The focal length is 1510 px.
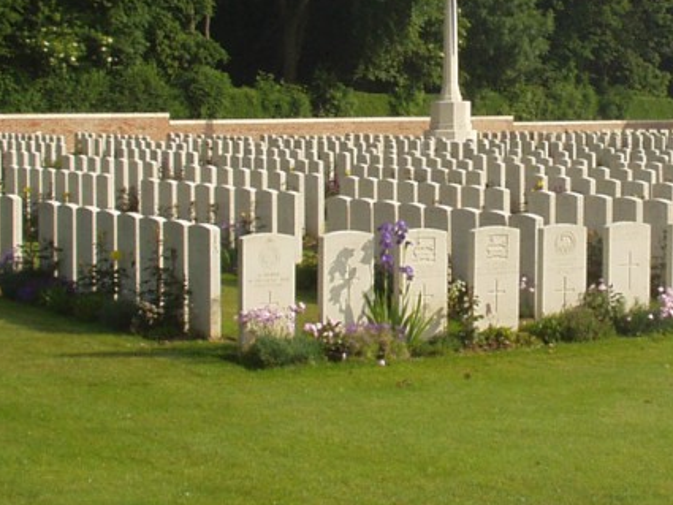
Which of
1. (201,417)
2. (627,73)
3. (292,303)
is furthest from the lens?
(627,73)

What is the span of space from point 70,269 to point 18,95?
27.4 meters

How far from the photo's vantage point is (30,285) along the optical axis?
11.2 metres

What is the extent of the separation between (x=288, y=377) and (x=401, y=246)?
128 centimetres

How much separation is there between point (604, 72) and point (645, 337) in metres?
45.6

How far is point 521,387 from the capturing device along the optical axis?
805 centimetres

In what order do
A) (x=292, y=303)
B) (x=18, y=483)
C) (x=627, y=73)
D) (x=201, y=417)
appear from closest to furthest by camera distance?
(x=18, y=483) < (x=201, y=417) < (x=292, y=303) < (x=627, y=73)

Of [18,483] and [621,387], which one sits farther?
[621,387]

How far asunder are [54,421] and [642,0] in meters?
50.0

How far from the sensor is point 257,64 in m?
47.9

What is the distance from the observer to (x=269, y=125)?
37631 millimetres

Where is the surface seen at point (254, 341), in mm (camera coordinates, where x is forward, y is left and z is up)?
(8653, 455, -492)

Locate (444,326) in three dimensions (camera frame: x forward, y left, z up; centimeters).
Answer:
(922, -66, -45)

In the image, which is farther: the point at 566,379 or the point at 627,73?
the point at 627,73

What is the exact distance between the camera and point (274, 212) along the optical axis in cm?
1304

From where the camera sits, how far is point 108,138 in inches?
1083

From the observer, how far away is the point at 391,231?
9.05 meters

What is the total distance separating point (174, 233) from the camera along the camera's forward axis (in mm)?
9682

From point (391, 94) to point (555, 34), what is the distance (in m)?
8.90

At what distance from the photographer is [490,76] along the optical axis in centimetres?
4769

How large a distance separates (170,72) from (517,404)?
34414 millimetres

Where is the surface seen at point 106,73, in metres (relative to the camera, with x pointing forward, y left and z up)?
(39.46, 5.89, 4.63)

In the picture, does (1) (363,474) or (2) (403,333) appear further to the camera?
(2) (403,333)
